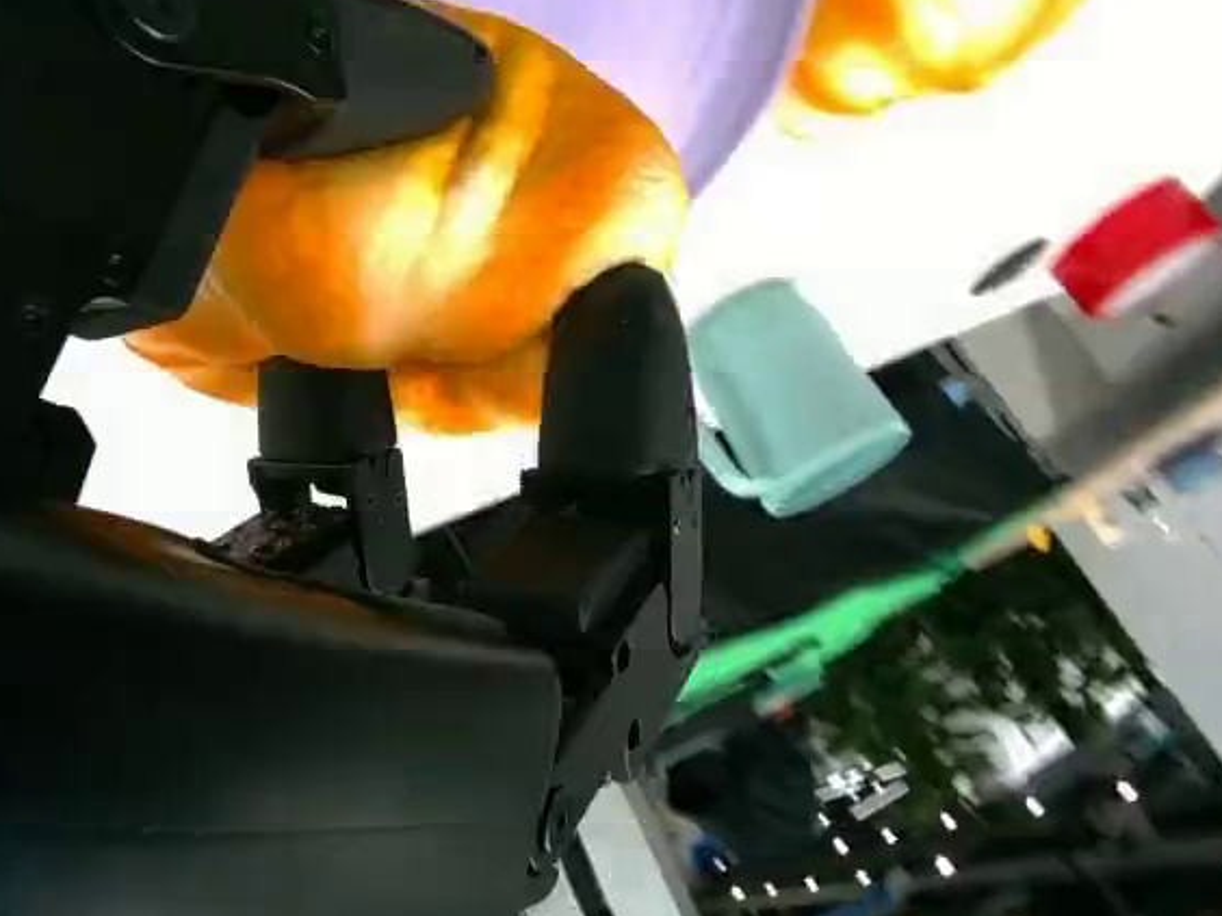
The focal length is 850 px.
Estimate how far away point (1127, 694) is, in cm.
347.2
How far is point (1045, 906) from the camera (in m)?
4.078
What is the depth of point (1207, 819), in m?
3.912
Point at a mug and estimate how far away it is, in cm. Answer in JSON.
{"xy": [809, 425], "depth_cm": 38.7}
